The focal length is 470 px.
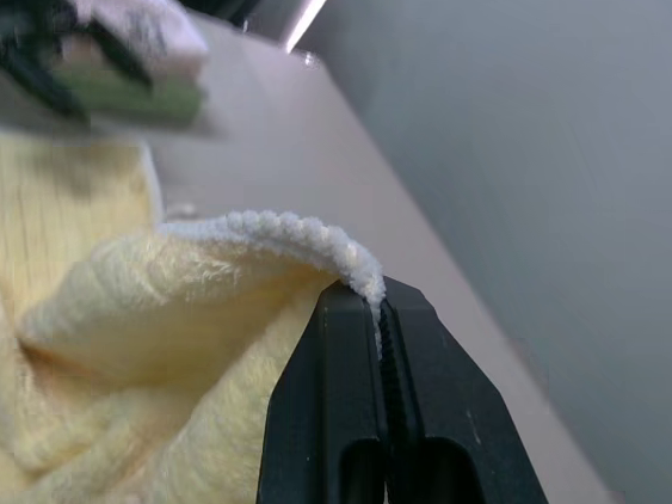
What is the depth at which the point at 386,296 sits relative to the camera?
82mm

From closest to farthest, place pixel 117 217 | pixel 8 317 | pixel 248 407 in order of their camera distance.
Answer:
pixel 248 407
pixel 8 317
pixel 117 217

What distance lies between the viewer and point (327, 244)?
87 millimetres

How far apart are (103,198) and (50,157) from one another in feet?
0.174

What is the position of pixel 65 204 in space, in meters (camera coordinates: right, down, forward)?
(-0.207, -0.036, 0.348)

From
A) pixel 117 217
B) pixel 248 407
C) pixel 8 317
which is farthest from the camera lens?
pixel 117 217

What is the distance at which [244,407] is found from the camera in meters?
0.097

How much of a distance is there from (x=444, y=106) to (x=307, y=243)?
84.6 cm

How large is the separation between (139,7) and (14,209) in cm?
24.4

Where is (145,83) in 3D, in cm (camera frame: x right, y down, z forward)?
(-16.7, -14.8, 40.0)

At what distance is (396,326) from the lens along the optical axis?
0.075m

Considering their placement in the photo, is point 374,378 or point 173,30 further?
point 173,30

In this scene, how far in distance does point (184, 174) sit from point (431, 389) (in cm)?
42.8

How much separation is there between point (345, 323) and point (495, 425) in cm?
2.5

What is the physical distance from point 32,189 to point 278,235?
33.4 cm

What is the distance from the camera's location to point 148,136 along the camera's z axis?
45.4 cm

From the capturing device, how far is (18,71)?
311mm

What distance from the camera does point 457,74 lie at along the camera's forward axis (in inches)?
33.51

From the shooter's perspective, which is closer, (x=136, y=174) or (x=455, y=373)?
(x=455, y=373)

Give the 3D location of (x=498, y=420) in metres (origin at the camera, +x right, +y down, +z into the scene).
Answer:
(0.021, 0.022, 0.063)

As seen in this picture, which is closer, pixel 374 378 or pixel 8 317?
pixel 374 378

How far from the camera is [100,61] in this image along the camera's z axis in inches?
15.70

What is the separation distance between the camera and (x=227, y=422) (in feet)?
0.323
